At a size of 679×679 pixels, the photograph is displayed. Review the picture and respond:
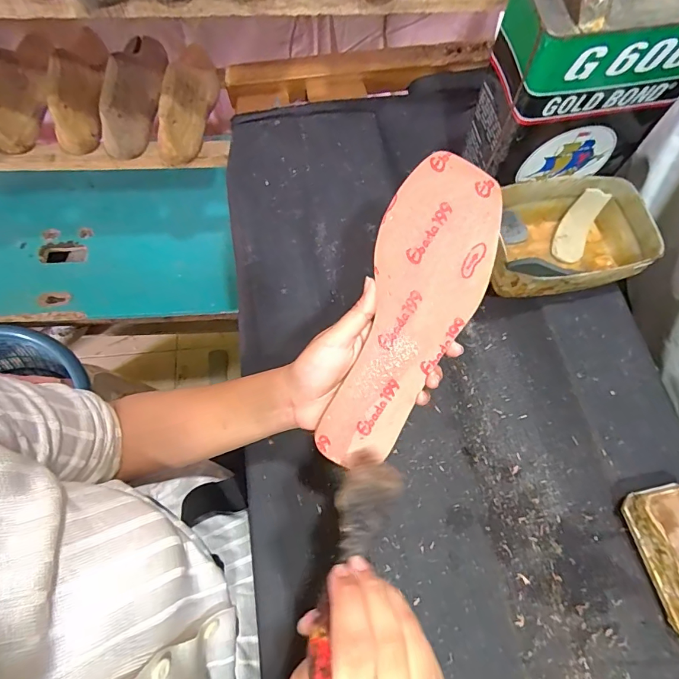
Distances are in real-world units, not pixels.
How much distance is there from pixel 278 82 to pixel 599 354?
579mm

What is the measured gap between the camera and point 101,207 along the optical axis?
87.7cm

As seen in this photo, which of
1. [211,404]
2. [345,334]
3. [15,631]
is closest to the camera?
[15,631]

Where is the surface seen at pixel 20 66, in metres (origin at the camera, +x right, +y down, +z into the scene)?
(-0.453, -0.388, 0.598)

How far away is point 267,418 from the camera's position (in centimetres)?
33.8

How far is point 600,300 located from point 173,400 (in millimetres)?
486

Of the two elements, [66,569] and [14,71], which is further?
[14,71]

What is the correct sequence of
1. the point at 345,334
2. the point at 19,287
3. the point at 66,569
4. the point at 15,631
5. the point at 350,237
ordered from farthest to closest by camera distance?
the point at 19,287 > the point at 350,237 > the point at 345,334 > the point at 66,569 > the point at 15,631

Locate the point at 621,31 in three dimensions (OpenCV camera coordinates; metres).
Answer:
(0.224, -0.245, 0.335)

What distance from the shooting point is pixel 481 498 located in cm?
43.1

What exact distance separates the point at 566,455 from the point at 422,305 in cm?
28.1

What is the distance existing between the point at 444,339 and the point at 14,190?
987 mm

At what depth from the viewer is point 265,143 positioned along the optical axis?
1.945 feet

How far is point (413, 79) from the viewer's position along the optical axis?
0.65 m

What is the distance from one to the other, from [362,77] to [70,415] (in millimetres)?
610

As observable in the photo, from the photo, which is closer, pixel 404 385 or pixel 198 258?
pixel 404 385

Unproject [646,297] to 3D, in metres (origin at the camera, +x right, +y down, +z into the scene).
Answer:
(0.607, -0.082, 0.832)

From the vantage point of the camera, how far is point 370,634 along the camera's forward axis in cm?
18.9

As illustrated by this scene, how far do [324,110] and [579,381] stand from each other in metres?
0.50

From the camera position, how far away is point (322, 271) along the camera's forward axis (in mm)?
522

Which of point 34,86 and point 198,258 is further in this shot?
point 198,258

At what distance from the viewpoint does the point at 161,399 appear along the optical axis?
38.2 cm

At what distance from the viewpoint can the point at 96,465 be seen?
33.7 centimetres
